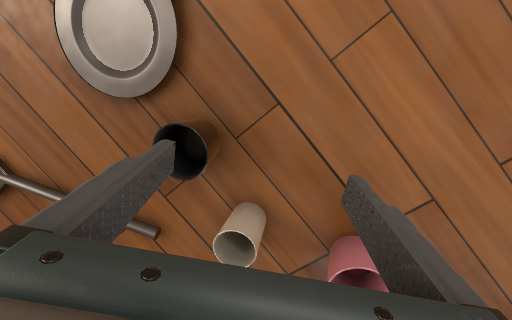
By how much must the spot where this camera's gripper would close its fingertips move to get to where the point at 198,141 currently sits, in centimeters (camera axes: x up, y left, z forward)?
(2.9, 6.4, 8.7)

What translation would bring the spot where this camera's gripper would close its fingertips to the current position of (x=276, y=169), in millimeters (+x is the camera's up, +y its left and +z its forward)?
(-1, -18, 88)

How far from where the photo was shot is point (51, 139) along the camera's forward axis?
13.68 inches

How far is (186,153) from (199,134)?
6.3 centimetres

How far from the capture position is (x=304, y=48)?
0.828ft

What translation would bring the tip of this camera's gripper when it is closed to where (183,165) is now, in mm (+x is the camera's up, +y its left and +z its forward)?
(4, 78, 79)

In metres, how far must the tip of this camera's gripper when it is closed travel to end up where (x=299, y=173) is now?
0.09

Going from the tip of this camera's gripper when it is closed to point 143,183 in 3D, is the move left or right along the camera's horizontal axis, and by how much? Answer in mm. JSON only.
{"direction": "left", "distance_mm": 64}

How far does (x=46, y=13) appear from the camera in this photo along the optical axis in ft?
0.97

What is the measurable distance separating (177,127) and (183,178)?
2.11 inches

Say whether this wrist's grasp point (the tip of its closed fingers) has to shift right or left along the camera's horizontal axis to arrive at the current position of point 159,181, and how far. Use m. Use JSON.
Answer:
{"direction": "left", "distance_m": 0.066}

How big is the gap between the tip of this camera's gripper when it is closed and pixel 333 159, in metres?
0.10

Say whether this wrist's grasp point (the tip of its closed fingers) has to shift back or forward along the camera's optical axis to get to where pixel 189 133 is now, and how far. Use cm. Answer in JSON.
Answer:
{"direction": "forward", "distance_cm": 8.6}

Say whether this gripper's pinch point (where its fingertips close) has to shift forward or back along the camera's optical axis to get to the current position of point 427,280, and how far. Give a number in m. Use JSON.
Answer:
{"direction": "back", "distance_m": 0.102}

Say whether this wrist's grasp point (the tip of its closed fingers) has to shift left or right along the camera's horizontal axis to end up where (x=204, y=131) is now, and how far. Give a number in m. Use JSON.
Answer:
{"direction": "left", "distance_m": 0.052}

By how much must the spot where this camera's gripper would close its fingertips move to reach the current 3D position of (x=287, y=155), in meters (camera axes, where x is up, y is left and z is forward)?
(0.014, -0.029, 0.080)

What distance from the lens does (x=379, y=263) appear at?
0.14 metres

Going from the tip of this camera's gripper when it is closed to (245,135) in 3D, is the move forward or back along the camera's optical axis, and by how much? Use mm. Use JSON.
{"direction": "forward", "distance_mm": 83}

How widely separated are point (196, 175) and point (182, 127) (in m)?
0.06

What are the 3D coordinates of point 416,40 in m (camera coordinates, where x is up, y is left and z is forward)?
(0.100, -0.134, 0.232)
